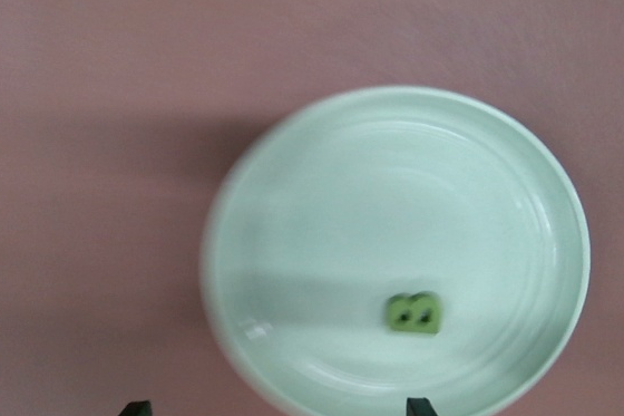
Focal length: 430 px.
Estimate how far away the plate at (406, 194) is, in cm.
22.1
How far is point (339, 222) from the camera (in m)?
0.24
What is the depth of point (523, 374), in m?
0.24
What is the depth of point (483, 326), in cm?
25.3
